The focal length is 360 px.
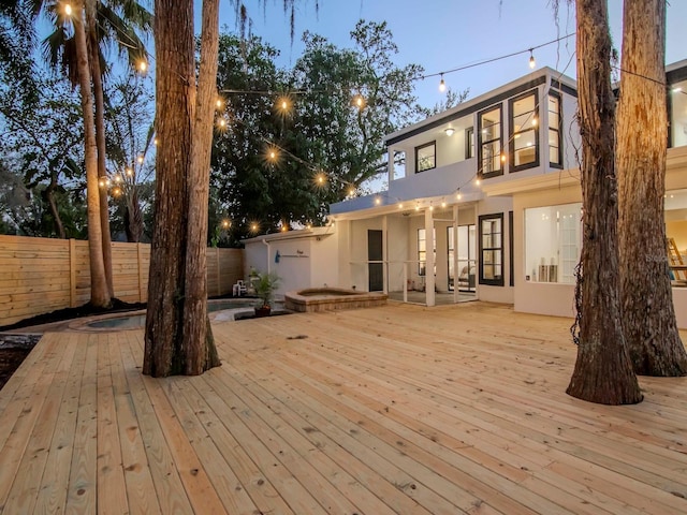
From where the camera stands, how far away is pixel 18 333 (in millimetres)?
6285

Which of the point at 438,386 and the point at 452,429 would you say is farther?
the point at 438,386

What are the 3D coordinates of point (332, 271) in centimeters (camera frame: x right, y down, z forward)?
(-33, 42, 1062)

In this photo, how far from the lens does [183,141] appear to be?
3.88m

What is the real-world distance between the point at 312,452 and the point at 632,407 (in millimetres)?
2457

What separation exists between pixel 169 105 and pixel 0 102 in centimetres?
1093

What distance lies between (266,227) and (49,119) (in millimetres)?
7847

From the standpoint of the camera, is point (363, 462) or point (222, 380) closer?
point (363, 462)

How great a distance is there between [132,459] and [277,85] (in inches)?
583

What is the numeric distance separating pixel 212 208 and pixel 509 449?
16325mm

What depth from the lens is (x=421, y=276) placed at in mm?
11711

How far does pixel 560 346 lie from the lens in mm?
4621

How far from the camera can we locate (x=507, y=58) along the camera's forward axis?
6.51m

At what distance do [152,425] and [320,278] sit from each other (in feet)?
26.9

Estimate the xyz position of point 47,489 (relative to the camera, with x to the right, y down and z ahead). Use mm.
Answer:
(-1501, 1180, 1852)

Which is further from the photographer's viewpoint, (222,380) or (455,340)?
(455,340)

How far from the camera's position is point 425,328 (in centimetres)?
588

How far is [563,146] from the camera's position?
838 centimetres

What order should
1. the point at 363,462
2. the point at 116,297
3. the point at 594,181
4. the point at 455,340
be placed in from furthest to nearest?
the point at 116,297, the point at 455,340, the point at 594,181, the point at 363,462

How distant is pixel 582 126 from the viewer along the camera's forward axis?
10.1ft

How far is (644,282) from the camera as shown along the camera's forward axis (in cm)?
362

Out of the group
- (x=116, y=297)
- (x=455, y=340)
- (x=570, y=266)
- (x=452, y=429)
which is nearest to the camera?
(x=452, y=429)

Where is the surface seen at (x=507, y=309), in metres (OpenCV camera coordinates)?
(3.47, 1.11, 7.74)
